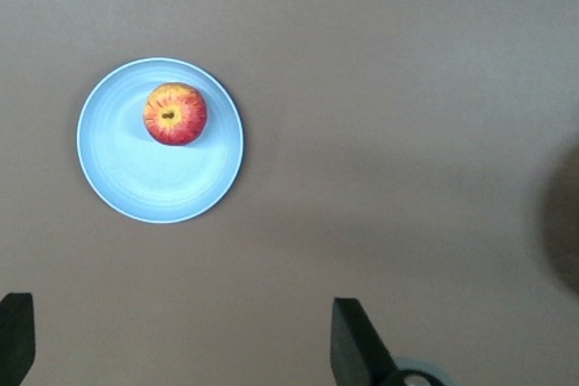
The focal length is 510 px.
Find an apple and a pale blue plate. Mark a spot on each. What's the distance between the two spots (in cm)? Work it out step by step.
Apple: pixel (175, 116), depth ≈ 56.1 cm
Pale blue plate: pixel (157, 183), depth ≈ 62.7 cm
Offset across the image ≈ 8.5 cm
Depth offset = 62.7 - 56.1 = 6.6 cm
Total distance = √(offset across the image² + depth offset²) = √(8.5² + 6.6²) = 10.8 cm
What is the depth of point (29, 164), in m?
0.637
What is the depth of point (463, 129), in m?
0.610
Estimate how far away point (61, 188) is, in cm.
63.9
